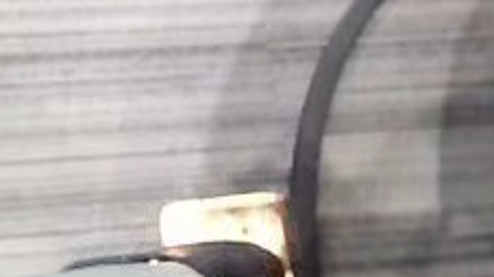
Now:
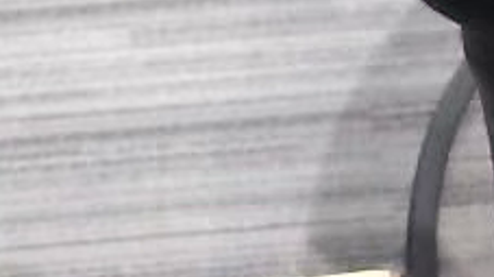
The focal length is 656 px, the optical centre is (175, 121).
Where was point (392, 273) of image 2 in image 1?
[277, 195]
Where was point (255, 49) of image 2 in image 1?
out of view
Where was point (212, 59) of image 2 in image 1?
out of view
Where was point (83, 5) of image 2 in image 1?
out of view
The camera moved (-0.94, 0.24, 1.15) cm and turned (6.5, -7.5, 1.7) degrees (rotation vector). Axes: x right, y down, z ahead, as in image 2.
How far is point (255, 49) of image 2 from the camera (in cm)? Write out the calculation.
Same point in image 1: out of view, so can't triangulate
Depth by eye: about 59.7 cm
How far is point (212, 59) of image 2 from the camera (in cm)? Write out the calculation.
Same point in image 1: out of view, so can't triangulate
Depth by eye: about 59.5 cm
